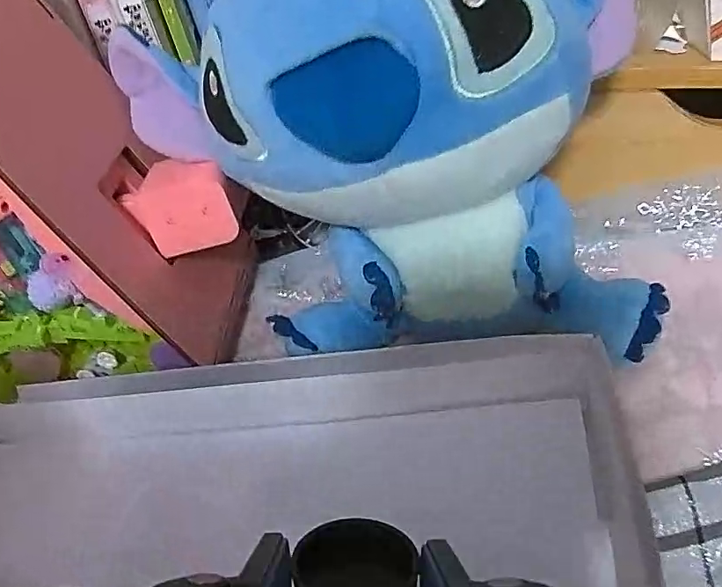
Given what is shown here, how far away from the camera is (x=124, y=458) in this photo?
0.26 meters

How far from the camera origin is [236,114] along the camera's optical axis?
0.22 meters

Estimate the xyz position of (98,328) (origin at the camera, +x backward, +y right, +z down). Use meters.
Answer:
(-0.275, -0.116, 0.013)

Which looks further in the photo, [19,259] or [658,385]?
[19,259]

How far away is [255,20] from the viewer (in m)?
0.20

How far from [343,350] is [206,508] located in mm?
82

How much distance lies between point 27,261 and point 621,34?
0.27 metres

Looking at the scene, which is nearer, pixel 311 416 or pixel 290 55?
pixel 290 55

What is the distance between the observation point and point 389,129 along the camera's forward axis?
0.654 ft

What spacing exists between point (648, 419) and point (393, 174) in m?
0.13

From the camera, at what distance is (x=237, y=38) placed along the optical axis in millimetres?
206

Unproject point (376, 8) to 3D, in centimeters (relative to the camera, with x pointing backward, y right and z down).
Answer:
(-18.1, 0.5, -8.5)

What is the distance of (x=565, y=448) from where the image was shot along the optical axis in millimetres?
219

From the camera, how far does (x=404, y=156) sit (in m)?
0.20

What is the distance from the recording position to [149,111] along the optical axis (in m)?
0.28

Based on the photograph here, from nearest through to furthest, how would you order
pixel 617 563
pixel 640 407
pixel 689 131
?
pixel 617 563 < pixel 640 407 < pixel 689 131

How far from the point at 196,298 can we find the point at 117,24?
17.0cm

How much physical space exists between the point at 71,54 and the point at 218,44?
0.355 ft

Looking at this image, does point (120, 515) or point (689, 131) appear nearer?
point (120, 515)

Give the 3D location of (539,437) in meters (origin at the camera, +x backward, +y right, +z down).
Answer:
(-0.225, 0.064, 0.050)

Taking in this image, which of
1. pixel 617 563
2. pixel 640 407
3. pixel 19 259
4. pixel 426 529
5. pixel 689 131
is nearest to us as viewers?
pixel 617 563

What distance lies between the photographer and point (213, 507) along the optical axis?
0.748 ft
